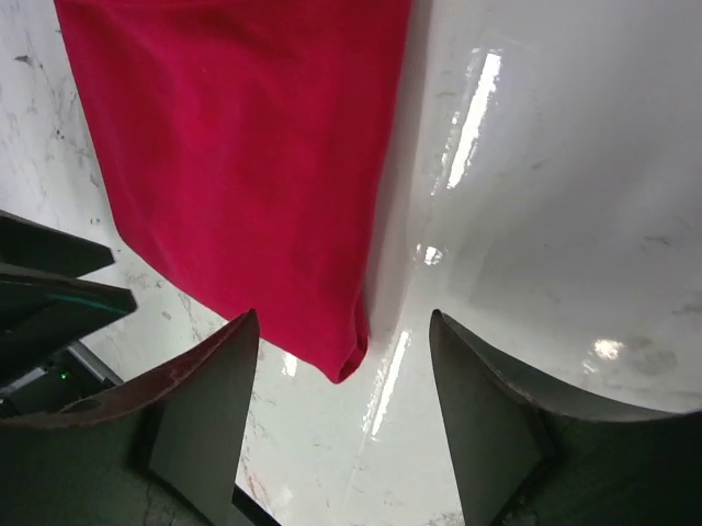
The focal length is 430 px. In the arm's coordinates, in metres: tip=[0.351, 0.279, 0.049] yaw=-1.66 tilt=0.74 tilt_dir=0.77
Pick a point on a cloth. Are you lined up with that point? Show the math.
Cloth: at (239, 114)
Spot straight below the gripper: (394, 285)
Offset right in the picture ~ -0.056 m
Offset up in the picture ~ 0.066 m
Picture right, in the arm's axes = (cos(yaw), sin(yaw)) = (cos(-1.66), sin(-1.66)) = (-0.089, -0.996)
Picture up, in the arm's axes = (-sin(yaw), cos(yaw)) = (0.996, -0.089)
Move = offset right * picture right + offset up * picture up = -0.056 * (-0.089, -0.996) + 0.066 * (0.996, -0.089) = (0.071, 0.050) m
Goal = tip + move = (0.351, 0.279) + (0.071, 0.050) = (0.422, 0.329) m
Length of the move = sqrt(0.071**2 + 0.050**2) = 0.087 m
Lined up (within 0.02 m)? 0.087 >= 0.02, so no
